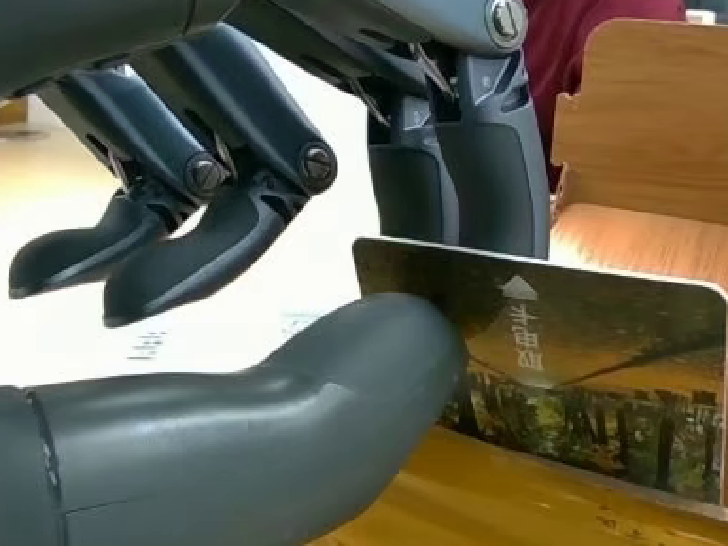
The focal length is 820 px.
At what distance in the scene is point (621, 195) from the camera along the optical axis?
0.779ft

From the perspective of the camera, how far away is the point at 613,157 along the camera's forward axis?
9.25 inches

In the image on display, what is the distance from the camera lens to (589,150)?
238 millimetres

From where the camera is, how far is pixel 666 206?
0.23m
